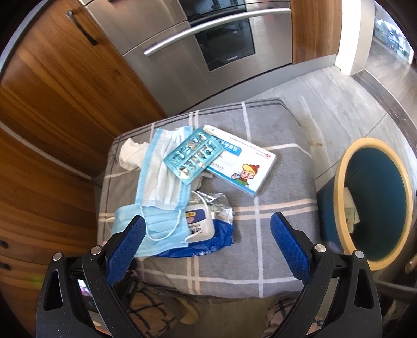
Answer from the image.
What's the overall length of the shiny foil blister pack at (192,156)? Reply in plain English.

The object referred to as the shiny foil blister pack at (192,156) is roughly 98 mm long.

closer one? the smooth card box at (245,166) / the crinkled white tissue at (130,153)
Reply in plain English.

From the camera's viewpoint, the closer of the smooth card box at (245,166) and the crinkled white tissue at (130,153) is the smooth card box.

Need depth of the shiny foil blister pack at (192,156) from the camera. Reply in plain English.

Judging by eye, the shiny foil blister pack at (192,156) is 286 mm from the camera.

